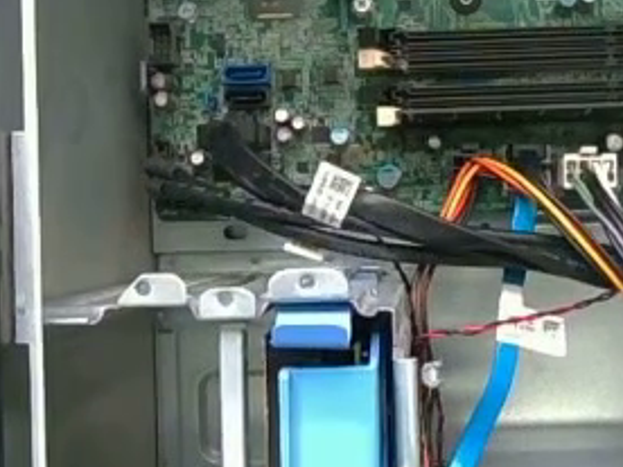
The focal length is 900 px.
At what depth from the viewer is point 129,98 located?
32.2 cm

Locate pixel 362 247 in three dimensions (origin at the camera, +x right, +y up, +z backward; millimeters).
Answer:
(16, -4, -275)

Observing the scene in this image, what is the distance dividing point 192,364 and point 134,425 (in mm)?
38

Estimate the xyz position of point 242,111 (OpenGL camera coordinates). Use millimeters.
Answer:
(-25, 45, -333)

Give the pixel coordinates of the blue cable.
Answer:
(484, 409)

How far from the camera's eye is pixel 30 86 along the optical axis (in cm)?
19.3

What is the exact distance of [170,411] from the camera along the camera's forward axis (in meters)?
0.361

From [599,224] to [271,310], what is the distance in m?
0.128

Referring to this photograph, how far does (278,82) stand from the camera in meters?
0.336

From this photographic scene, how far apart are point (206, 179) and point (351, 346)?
0.472 ft

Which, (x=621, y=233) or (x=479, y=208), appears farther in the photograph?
(x=479, y=208)

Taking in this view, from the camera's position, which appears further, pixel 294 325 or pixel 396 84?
pixel 396 84

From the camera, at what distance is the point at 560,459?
1.133 ft

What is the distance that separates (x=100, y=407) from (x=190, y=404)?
69mm

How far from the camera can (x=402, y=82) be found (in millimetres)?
322

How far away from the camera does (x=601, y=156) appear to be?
300mm

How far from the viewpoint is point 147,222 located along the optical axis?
342 millimetres

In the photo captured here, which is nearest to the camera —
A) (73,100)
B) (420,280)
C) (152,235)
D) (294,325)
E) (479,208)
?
(294,325)
